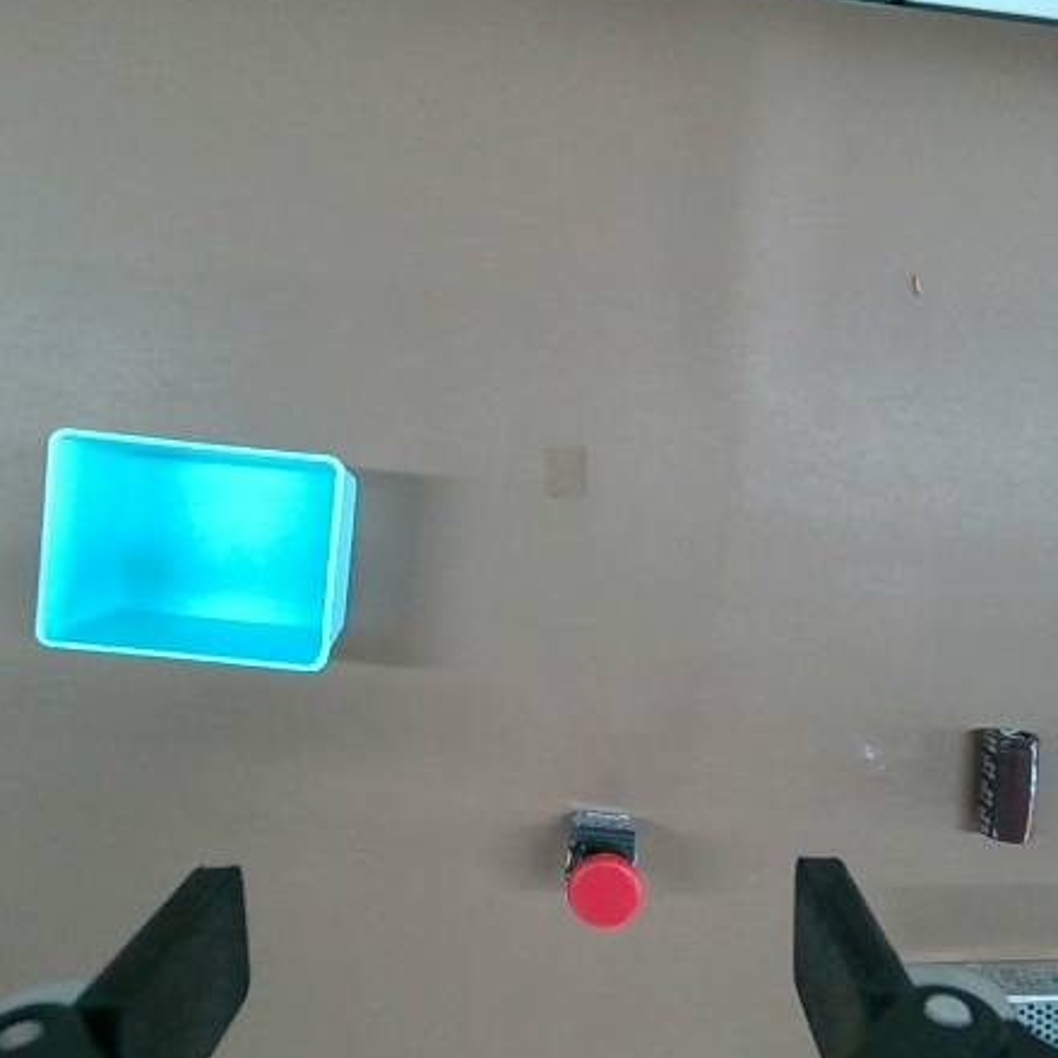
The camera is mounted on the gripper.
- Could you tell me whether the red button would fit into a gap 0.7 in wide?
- no
